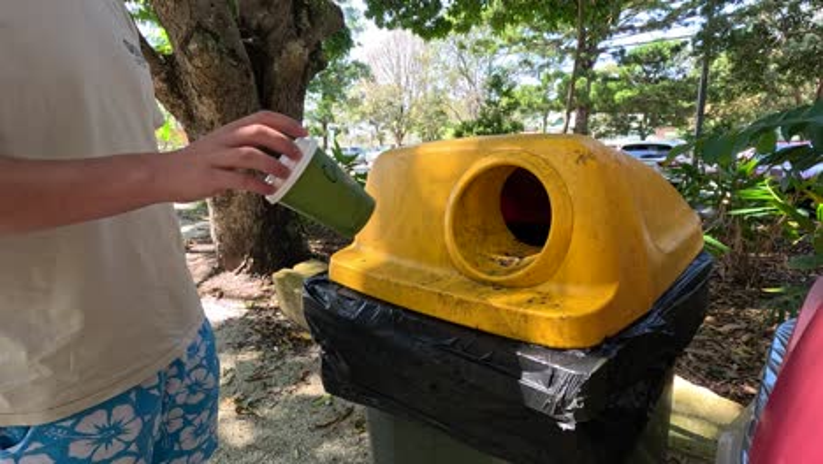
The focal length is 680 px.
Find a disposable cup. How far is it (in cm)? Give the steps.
Location: (322, 190)
Edge pixels: (280, 159), (366, 222)
Span in the image = √((366 - 280)² + (222 - 159)²) = 107 px
Actual span ≈ 11.6 cm
Distance = focal length × actual span / span in the image = 680 × 11.6 / 107 = 73.7 cm
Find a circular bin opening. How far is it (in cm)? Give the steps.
Location: (498, 222)
Edge pixels: (484, 280), (514, 166)
Span in the image = √((514 - 484)² + (280 - 166)²) = 118 px
Actual span ≈ 18.1 cm
Distance = focal length × actual span / span in the image = 680 × 18.1 / 118 = 104.3 cm
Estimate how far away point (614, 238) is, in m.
0.871
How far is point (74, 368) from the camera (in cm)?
72.5
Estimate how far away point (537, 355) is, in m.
0.823
